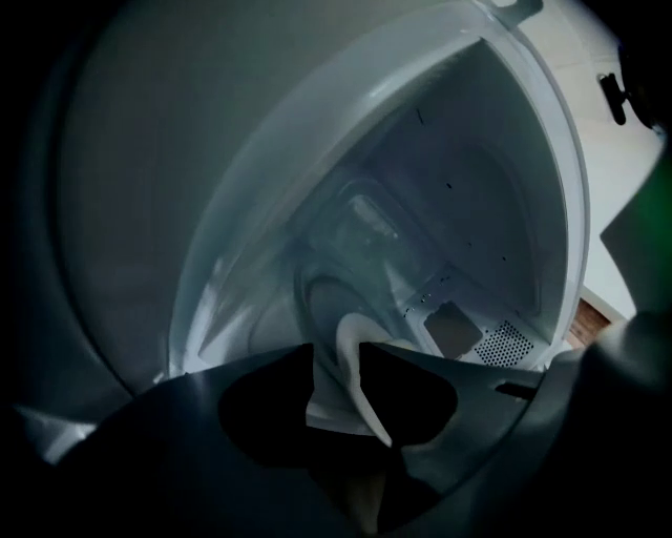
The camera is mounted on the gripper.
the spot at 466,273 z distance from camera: 10 in
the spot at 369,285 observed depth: 13 in
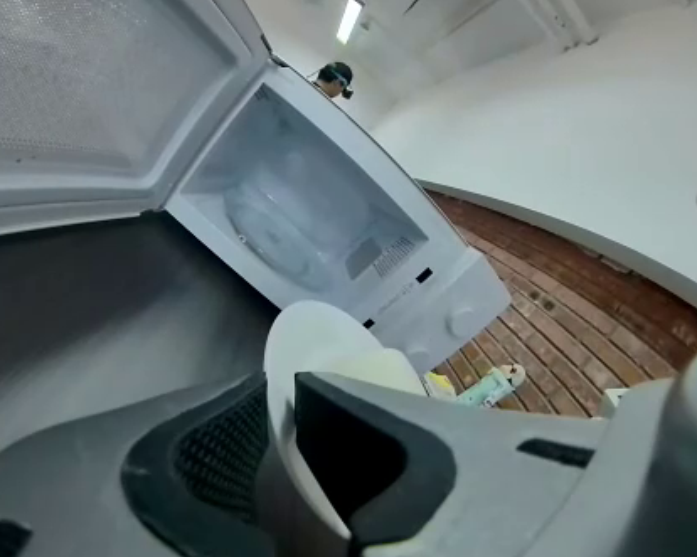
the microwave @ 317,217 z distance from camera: 22 in
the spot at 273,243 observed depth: 17 in
